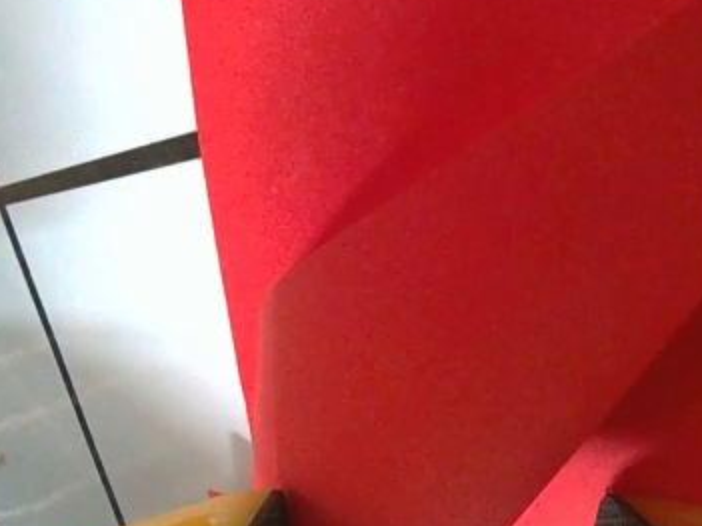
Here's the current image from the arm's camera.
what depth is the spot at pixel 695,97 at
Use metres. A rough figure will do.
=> 0.06 metres
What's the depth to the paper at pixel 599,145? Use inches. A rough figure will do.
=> 3 inches
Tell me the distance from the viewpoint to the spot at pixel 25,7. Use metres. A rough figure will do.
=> 0.14 metres
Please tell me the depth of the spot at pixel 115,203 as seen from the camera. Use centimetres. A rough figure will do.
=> 14 centimetres
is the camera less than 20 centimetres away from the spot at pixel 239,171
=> Yes
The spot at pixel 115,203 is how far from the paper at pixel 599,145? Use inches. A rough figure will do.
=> 4 inches
